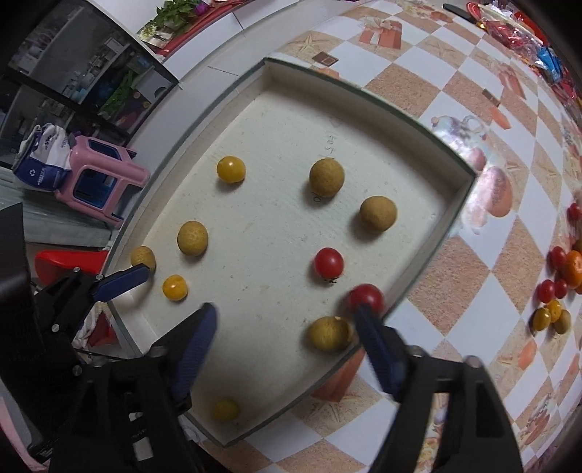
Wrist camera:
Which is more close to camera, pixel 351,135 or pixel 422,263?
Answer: pixel 422,263
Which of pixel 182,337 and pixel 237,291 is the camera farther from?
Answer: pixel 237,291
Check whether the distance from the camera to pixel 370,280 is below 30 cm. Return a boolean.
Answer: True
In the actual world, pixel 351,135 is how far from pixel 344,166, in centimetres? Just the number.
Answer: 3.1
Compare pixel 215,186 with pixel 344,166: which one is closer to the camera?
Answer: pixel 344,166
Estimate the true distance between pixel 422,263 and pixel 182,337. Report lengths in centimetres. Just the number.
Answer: 13.2
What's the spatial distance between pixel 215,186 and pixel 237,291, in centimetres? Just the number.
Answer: 9.2
